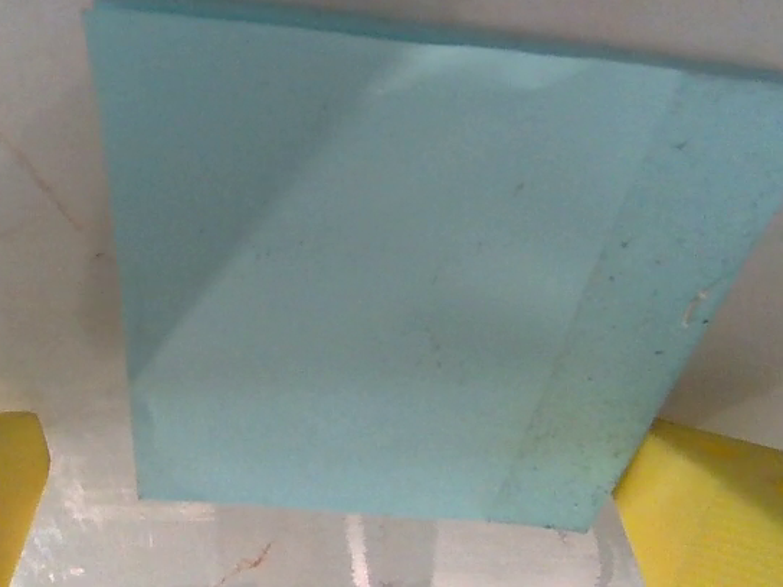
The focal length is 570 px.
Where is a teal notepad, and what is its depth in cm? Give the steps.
Position in the image: (409, 271)
Edges: (117, 242), (728, 286)
Size in the image = √((728 − 117)² + (286 − 242)²) = 613 px
True size ≈ 7.6 cm
Depth = focal length × true size ÷ size in the image = 570 × 7.6 ÷ 613 = 7.1 cm
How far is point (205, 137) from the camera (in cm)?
6.3
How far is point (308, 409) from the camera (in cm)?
8.4
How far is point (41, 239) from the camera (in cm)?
7.6
